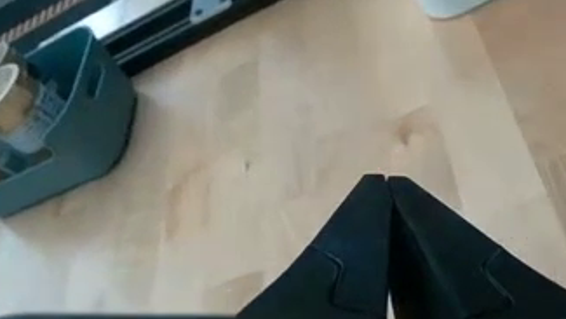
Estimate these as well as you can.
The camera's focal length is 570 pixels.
Q1. I need to know if the spot at pixel x=485, y=39 is closer than 0.7 m to the camera. Return a boolean.
A1. true

Q2. Guess how far the spot at pixel x=216, y=194 is from the lens. Use metres.
A2. 0.453

Q3. If you measured from the camera, how much farther would the spot at pixel x=317, y=129 be than the spot at pixel x=554, y=131, in metres?
A3. 0.110

Q4. please estimate depth for the spot at pixel x=403, y=152
Use metres.
A4. 0.373

Q5. Can you measure the spot at pixel x=403, y=152 to the spot at pixel x=122, y=79, in metres?
A5. 0.323

Q6. If I'm looking through this camera, how far away is the spot at pixel x=556, y=70, in metres?
A6. 0.340

Q7. How far apart are the spot at pixel x=556, y=70 and the spot at pixel x=317, y=129 in real space, point to point, in metres?
A7. 0.175

Q8. Give an estimate of the distance between the spot at pixel x=216, y=194 and the spot at pixel x=485, y=39. Use metres.
A8. 0.235

